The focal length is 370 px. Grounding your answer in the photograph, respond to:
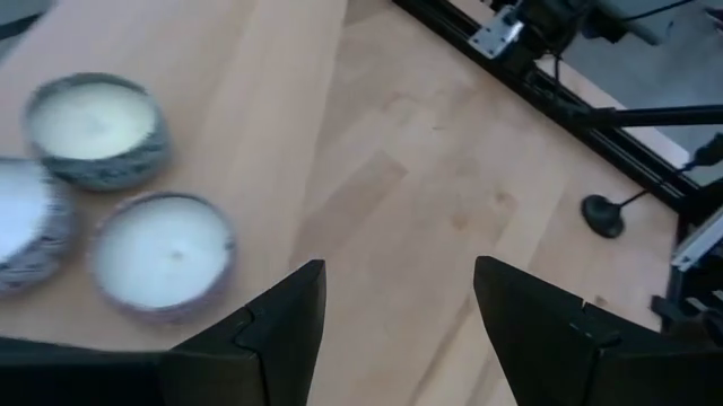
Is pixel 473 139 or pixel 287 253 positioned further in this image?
pixel 473 139

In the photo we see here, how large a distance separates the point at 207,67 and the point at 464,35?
0.50 meters

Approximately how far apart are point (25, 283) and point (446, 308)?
0.34m

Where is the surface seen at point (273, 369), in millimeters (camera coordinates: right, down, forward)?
(-16, 29, 64)

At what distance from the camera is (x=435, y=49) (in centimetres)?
61.3

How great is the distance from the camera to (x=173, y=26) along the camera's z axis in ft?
0.90

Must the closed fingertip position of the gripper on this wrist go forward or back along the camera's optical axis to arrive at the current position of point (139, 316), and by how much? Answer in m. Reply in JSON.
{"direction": "forward", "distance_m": 0.044}

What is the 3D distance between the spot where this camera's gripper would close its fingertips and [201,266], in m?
0.11

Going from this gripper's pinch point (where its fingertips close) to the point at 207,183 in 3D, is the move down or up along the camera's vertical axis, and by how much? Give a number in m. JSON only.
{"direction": "up", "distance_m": 0.034}

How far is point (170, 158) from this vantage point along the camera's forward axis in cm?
22.3

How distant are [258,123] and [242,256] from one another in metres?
0.10

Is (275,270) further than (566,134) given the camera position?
No

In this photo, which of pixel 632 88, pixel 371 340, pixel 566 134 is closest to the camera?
pixel 371 340

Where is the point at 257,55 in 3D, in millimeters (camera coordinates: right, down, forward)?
(-84, -118, 285)

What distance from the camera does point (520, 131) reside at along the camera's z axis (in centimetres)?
57.8

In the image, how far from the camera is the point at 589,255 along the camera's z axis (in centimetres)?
49.6

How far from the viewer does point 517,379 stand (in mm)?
82

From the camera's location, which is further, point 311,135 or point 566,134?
point 566,134

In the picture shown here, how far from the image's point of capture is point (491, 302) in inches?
3.71

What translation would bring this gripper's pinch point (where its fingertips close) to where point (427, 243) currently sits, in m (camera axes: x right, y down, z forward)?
(0.064, 0.023, 0.318)

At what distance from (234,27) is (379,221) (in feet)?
0.79

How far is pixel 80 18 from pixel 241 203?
0.594 feet

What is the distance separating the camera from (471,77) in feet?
1.99

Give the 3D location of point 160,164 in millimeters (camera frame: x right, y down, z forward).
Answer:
(-116, -24, 208)

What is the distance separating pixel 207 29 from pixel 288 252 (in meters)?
0.19

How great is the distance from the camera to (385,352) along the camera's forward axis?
0.35 meters

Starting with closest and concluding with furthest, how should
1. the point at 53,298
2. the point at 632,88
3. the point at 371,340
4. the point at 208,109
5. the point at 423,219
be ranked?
the point at 53,298
the point at 208,109
the point at 371,340
the point at 423,219
the point at 632,88
